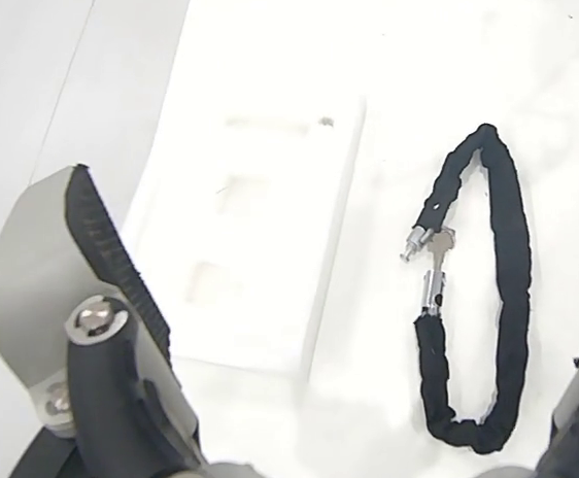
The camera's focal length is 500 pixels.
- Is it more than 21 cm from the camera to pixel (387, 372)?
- yes
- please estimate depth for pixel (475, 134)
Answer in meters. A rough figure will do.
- The depth is 0.49 m.
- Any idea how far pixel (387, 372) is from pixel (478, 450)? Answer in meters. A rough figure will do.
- ~0.10 m
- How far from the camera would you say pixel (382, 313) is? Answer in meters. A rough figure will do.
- Close to 0.46 m.
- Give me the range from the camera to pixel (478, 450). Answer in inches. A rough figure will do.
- Estimated at 16 in.
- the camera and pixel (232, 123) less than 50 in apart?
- yes
